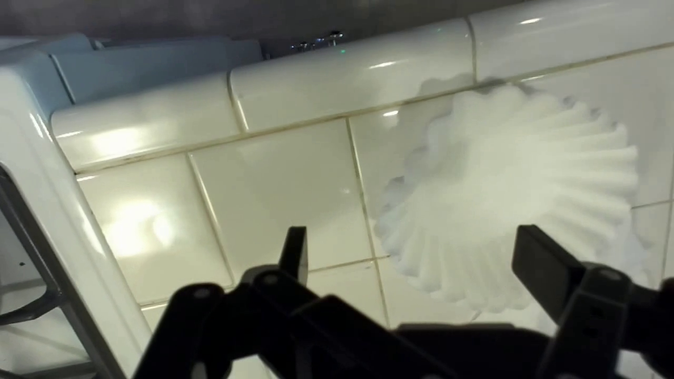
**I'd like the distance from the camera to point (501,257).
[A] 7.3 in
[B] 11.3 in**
B

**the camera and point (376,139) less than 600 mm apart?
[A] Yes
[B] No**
A

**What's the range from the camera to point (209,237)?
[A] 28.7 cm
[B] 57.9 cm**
A

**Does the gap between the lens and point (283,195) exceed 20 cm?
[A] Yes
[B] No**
A

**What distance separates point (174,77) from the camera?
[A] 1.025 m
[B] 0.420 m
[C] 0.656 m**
B

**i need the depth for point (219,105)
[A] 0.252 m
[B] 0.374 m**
A

